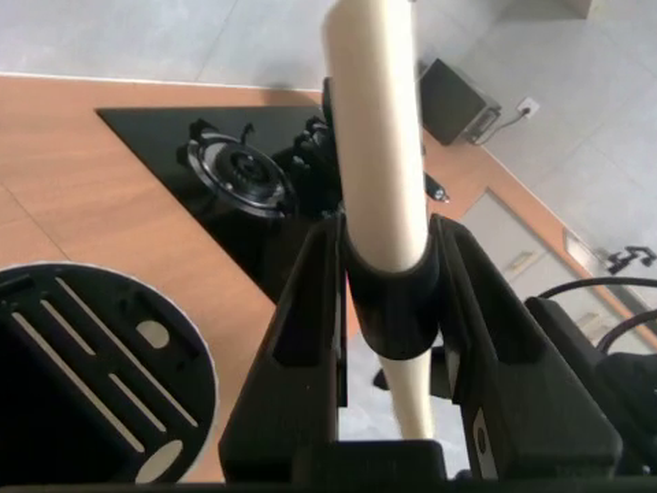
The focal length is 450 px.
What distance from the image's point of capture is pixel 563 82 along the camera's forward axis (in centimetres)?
172.6

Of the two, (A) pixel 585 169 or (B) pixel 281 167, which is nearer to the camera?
(B) pixel 281 167

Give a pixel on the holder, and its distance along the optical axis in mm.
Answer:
(43, 370), 199 mm

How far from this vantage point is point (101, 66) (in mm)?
722

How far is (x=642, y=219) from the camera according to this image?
1692 mm

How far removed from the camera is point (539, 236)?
1569mm

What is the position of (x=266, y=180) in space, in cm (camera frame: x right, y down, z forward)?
(-10.5, -11.2, 76.3)

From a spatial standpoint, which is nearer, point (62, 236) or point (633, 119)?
point (62, 236)

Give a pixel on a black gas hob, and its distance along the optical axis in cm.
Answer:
(241, 163), 75.1 cm

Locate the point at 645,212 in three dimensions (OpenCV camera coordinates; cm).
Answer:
(127.6, -13.6, 168.3)

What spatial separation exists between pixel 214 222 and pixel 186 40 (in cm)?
38.7

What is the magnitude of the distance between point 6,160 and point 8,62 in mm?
196

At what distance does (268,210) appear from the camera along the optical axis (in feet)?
2.46

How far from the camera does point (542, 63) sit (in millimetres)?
1749

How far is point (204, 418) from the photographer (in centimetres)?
22.7

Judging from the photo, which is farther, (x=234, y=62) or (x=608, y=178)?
(x=608, y=178)

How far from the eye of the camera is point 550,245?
1555 millimetres

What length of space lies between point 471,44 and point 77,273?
78.30 inches

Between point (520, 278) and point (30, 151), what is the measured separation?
5.019 feet
